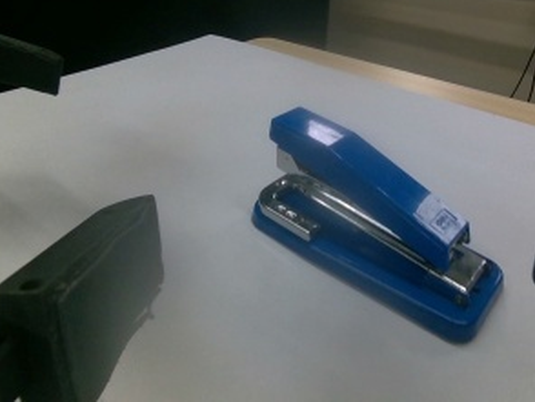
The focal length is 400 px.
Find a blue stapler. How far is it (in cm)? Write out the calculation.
Position in the image: (346, 210)
Opposite edges: (279, 166), (498, 293)
Size in pixels = √((498 − 279)² + (293 − 166)²) = 253 px
Physical size ≈ 12.7 cm
Distance = focal length × physical size ÷ size in pixels = 400 × 12.7 ÷ 253 = 20.1 cm
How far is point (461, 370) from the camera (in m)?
0.157
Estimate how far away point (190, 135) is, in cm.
31.8
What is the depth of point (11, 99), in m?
0.381
